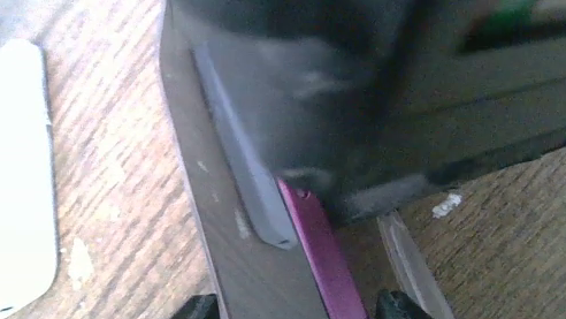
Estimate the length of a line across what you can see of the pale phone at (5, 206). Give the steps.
Real span ~ 15.7 cm
Edges: (5, 44), (5, 318)
Span in the image = 318 - 44 = 274 px
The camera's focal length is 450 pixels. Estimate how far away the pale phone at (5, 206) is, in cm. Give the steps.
Distance from the camera = focal length * real span / span in the image = 450 * 15.7 / 274 = 25.8 cm
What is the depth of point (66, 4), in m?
0.266
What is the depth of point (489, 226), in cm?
11.8
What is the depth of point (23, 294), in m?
0.213
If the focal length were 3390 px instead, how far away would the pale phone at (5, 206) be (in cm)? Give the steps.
Distance from the camera = focal length * real span / span in the image = 3390 * 15.7 / 274 = 194.2 cm
